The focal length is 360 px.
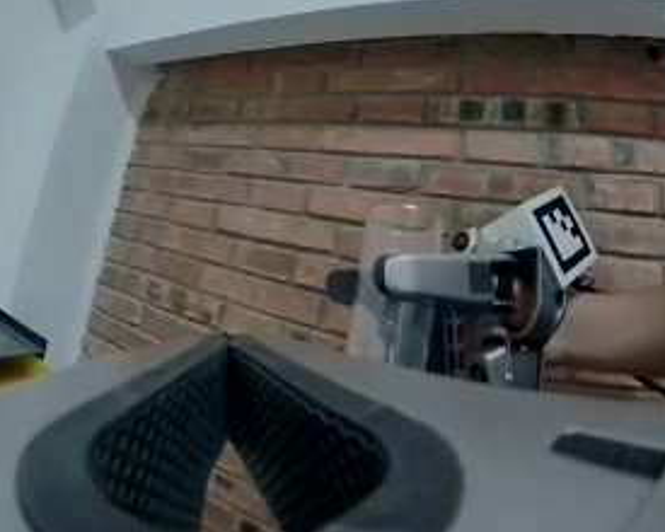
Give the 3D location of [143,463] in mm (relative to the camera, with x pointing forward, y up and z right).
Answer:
(74, -47, -39)

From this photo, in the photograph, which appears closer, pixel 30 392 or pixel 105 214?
pixel 30 392

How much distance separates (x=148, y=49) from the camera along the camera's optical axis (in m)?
0.61

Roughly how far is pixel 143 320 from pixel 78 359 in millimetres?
244

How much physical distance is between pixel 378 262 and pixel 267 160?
1.569 ft

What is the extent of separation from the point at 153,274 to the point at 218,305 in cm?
17.2

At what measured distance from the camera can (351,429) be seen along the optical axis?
77 mm

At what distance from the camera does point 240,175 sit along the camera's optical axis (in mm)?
659

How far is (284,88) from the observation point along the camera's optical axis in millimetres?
645

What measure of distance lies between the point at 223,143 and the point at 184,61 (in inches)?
10.83

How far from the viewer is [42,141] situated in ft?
1.87

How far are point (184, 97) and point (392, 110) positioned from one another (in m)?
0.47

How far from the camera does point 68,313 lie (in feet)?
2.30

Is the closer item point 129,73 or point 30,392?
point 30,392

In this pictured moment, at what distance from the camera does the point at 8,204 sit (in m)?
0.59

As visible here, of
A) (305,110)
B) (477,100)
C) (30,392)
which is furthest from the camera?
(305,110)

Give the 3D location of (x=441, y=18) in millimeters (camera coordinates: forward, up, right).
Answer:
(479, 357, 186)

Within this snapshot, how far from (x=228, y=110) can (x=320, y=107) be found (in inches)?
7.96

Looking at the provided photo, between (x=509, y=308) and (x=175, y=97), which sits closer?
(x=509, y=308)

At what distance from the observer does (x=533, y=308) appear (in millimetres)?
253

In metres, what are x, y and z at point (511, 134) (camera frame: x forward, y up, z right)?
(0.538, 0.186, 0.283)

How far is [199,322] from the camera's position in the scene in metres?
0.66

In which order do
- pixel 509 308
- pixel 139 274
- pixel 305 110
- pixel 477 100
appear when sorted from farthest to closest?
1. pixel 139 274
2. pixel 305 110
3. pixel 477 100
4. pixel 509 308
